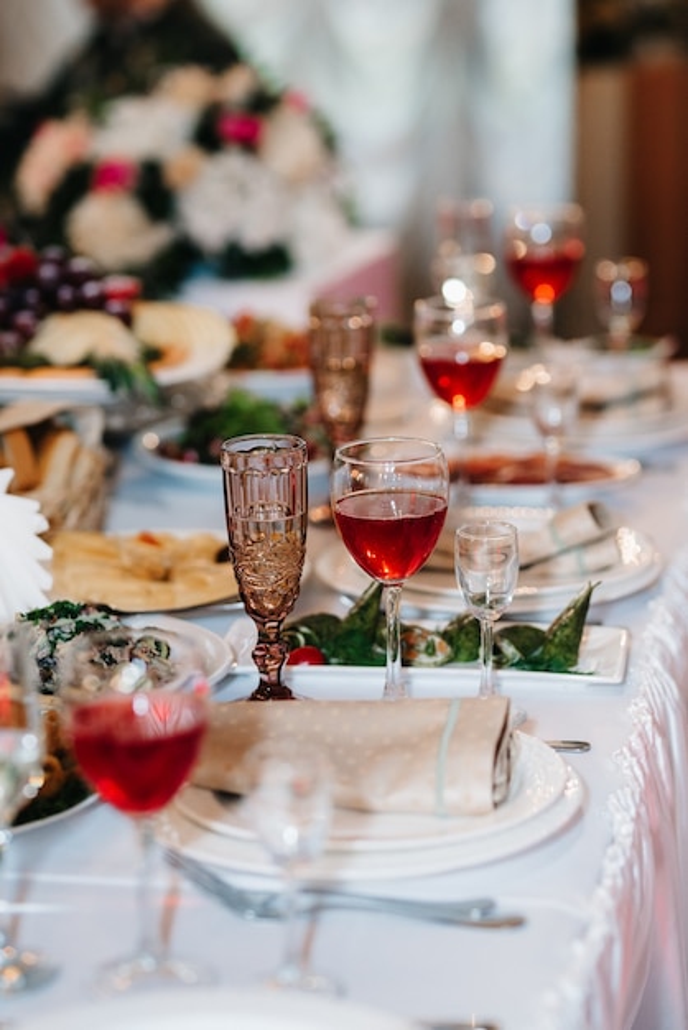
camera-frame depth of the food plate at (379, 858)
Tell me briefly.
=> Roughly 1.41 meters from the viewpoint.
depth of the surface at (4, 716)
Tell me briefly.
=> Roughly 1.33 meters from the viewpoint.
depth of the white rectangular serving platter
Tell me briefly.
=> Roughly 1.71 meters from the viewpoint.
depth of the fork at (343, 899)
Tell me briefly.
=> Roughly 1.39 meters from the viewpoint.
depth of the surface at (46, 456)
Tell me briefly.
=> Roughly 2.15 meters from the viewpoint.
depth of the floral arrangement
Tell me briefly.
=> Roughly 3.39 meters from the viewpoint.
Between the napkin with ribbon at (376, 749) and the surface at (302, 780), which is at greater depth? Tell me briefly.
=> The napkin with ribbon at (376, 749).
